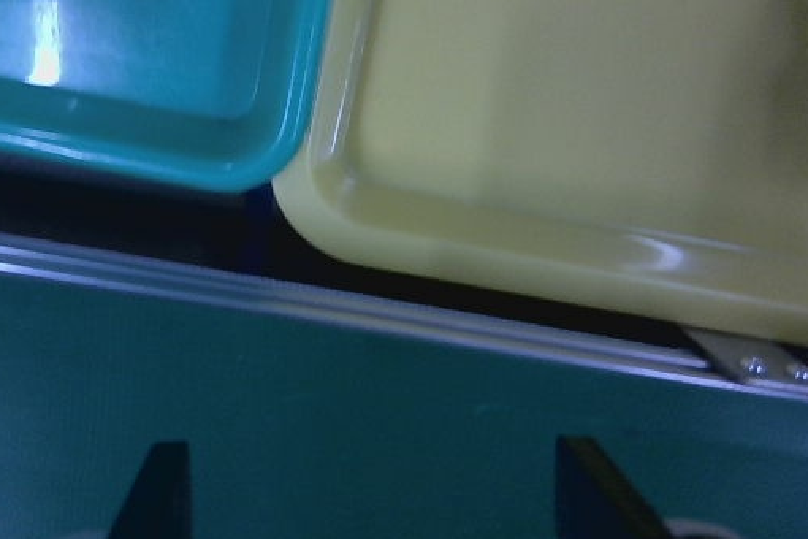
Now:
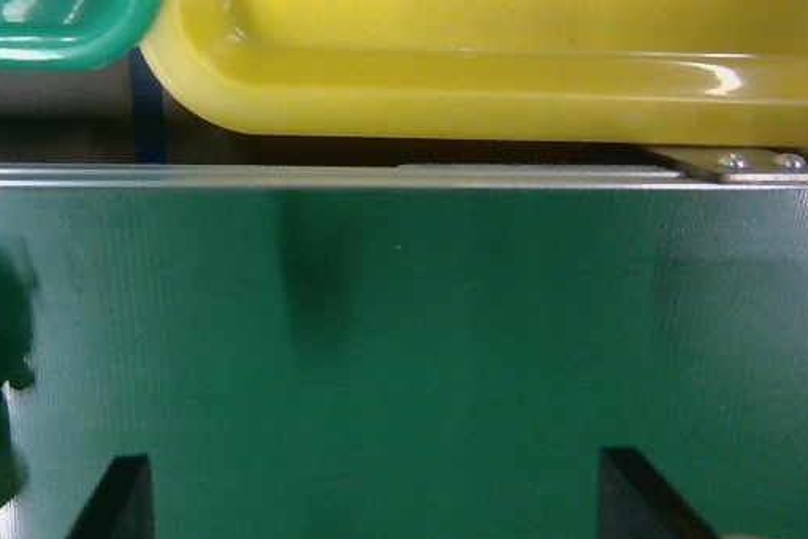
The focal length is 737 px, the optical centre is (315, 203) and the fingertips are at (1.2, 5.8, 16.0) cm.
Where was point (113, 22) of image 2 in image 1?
[257, 158]
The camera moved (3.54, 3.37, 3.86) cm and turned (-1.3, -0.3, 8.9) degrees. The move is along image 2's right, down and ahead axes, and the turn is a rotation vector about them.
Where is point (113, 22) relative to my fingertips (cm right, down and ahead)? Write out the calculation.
In image 1: (257, 158)
Lens distortion: small
Without the rotation = (257, 158) rotated by (1.3, 0.3, -8.9) degrees = (253, 151)
Disparity in x = 253 - 113 = 140 px
Pixels from centre = 253 - 315 = -62 px
Depth = (focal length * move right - pixels from centre * move ahead) / disparity = (737 * 3.54 - (-62) * 3.86) / 140 = (2608.98 - (-239.32)) / 140 = 2848.3 / 140 = 20.3 cm
Right of the camera = (x - centre x) * depth / focal length = (113 - 315) * 20.3 / 737 = -5.6 cm
Down from the camera = (y - centre y) * depth / focal length = (22 - 203) * 20.3 / 737 = -5.0 cm
From the fingertips = (right, down, depth) - fingertips = (-5.6, -5.0, 20.3) - (1.2, 5.8, 16.0) = (-6.8, -10.8, 4.3) cm
Would closing now pinch that exact spot? no
